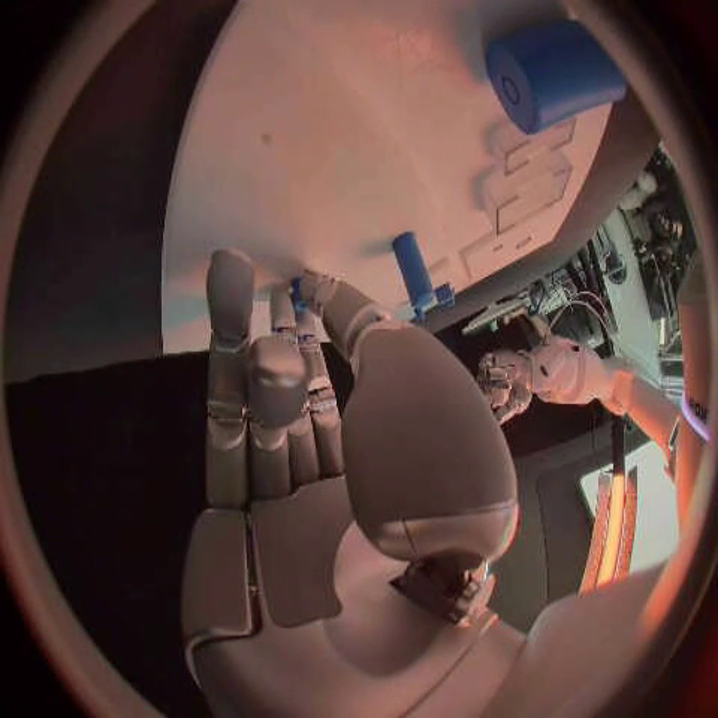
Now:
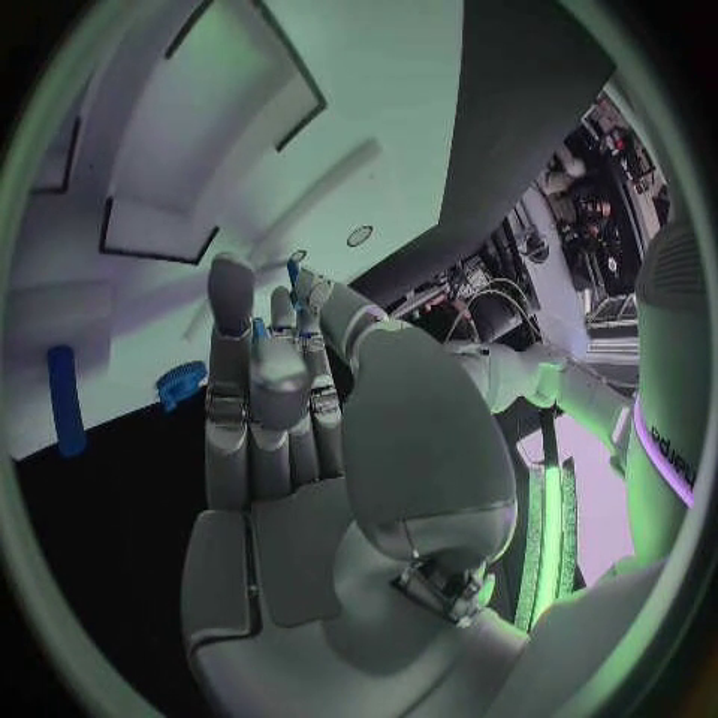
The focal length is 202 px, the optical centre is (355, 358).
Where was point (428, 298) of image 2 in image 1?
[507, 310]
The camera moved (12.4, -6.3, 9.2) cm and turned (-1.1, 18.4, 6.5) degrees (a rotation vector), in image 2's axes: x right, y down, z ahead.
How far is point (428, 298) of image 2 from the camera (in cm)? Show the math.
Same point in image 1: (507, 310)
Lens distortion: too large to triangulate
Depth ≈ 159.0 cm
